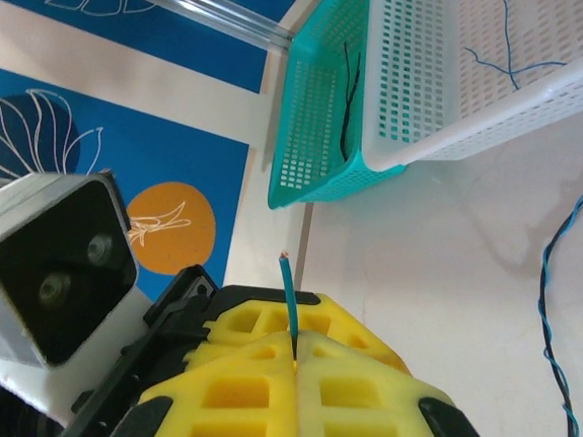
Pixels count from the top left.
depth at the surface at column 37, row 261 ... 10.2cm.
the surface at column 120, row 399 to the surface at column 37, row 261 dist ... 4.7cm.
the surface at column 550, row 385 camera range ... 31.0cm.
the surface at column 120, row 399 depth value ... 11.6cm.
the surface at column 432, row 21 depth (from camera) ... 49.2cm.
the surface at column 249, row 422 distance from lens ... 6.0cm.
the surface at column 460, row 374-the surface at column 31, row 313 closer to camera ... The surface at column 31, row 313.
